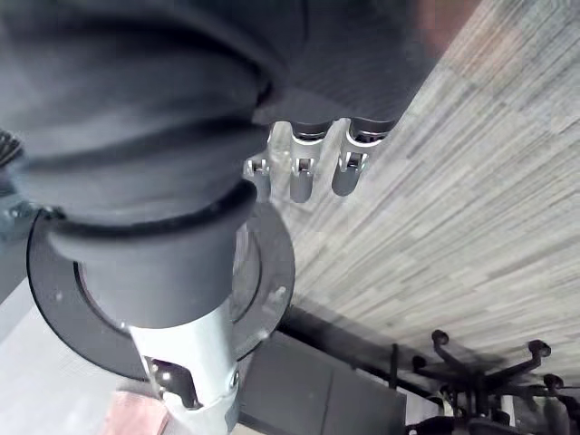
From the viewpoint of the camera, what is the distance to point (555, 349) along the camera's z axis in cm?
107.9

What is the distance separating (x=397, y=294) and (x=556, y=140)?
0.732m

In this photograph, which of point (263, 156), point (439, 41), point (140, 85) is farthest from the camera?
point (263, 156)

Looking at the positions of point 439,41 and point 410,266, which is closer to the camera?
point 439,41

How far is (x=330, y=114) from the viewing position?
0.245ft

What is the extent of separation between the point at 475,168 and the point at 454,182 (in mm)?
54

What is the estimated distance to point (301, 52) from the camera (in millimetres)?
55

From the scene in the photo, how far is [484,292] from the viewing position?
0.946 m

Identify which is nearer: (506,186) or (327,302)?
(506,186)

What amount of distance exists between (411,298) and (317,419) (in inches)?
23.09

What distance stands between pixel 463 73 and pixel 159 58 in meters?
0.630

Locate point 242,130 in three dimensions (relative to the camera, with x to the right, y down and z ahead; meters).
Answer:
(-0.008, -0.019, 0.054)

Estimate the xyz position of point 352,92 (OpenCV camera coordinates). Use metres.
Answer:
(0.018, -0.034, 0.069)

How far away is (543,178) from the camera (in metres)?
0.599

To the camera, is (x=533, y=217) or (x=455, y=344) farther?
(x=455, y=344)

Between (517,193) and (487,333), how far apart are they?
766 mm

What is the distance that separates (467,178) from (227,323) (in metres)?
0.727

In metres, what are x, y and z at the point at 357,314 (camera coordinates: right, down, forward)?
(0.371, 0.423, 1.367)

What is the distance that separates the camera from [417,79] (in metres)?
0.076

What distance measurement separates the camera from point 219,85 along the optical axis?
0.047m

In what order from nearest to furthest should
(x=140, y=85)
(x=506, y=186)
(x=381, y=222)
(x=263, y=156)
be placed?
(x=140, y=85)
(x=263, y=156)
(x=506, y=186)
(x=381, y=222)

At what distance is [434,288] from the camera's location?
1.009 m

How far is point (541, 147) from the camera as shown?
551mm
